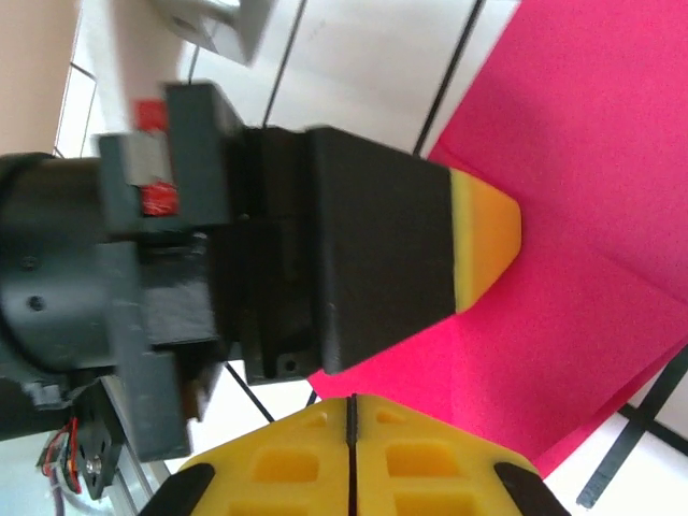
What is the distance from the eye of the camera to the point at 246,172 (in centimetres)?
9.6

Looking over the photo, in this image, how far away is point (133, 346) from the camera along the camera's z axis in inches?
2.82

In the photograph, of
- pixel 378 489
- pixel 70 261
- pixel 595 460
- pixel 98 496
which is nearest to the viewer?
pixel 378 489

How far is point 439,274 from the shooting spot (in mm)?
103

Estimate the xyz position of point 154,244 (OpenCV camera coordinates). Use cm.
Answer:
(-3.3, -0.3, 7.4)

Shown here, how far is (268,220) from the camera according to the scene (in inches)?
3.91

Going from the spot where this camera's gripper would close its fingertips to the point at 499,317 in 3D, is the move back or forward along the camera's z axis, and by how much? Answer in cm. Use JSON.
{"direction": "forward", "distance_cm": 4.1}

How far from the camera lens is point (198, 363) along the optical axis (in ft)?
0.267

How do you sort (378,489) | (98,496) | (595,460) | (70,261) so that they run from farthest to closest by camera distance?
(98,496) → (595,460) → (70,261) → (378,489)

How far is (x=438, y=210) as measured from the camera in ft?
0.330

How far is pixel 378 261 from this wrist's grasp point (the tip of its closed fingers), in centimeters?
3.6

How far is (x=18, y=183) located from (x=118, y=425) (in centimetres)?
30.3

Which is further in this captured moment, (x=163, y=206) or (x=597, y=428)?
(x=597, y=428)

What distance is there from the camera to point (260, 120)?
8.91 inches

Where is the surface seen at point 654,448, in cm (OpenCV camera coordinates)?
(7.8, 4.7, 10.6)

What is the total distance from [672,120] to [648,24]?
0.027 m

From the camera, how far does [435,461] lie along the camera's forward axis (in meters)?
0.071

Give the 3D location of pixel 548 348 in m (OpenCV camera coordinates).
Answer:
(0.060, 0.025, 0.124)

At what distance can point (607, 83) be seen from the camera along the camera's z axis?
0.383 feet

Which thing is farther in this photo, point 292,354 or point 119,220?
point 292,354

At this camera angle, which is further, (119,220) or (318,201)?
(318,201)

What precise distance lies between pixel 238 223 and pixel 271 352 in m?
0.034

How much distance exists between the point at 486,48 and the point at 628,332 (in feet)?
0.326

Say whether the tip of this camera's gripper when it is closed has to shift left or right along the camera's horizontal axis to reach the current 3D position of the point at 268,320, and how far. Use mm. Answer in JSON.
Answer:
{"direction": "left", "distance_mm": 21}

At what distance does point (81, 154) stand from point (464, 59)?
1.420 ft

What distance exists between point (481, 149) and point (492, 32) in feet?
0.129

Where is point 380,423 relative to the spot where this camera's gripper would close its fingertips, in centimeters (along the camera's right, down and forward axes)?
(0.5, -0.5, -1.6)
